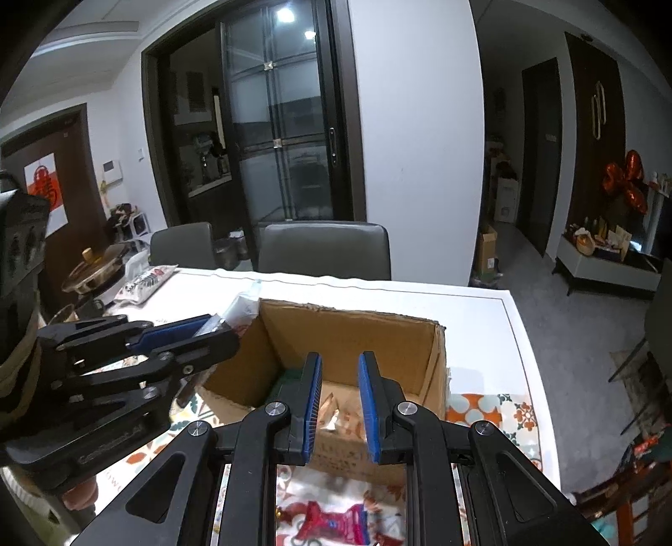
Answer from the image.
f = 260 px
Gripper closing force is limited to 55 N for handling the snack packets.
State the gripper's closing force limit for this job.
The closing force limit is 55 N.
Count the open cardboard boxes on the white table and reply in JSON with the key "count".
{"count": 1}
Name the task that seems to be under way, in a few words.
Packing or unpacking snacks from a cardboard box
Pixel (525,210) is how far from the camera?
244.2 centimeters.
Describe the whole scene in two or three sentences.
Black grippers with blue pads reach over a white table where an open cardboard box sits on a patterned mat, with packaged items around it. Grey chairs stand behind the table, in front of a dark-framed sliding glass door. To the right, a grey-floored area leads to dark doors and a low cabinet with red balloons above it.
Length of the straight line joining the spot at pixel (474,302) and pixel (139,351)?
56.4 centimeters.
